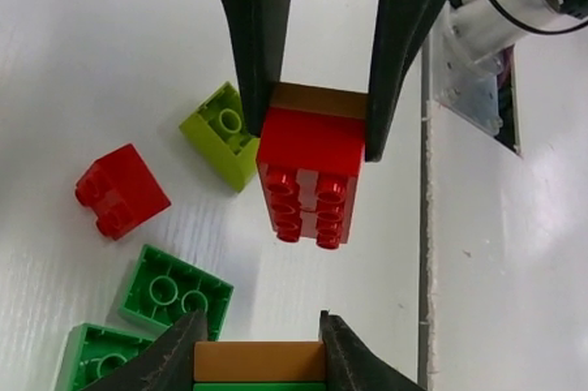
Suppose the green brick at (x=167, y=288) and the orange brick at (x=222, y=361) traded spots. Would the green brick at (x=167, y=288) then be farther from the camera than the orange brick at (x=222, y=361)?
no
If the green brick at (x=167, y=288) were picked up and set down right beside the orange brick at (x=222, y=361), would it have moved mostly toward the camera or away from the camera?
toward the camera
Taking the green brick at (x=167, y=288) as zero, is the gripper's sideways error toward the camera's right or left?
right
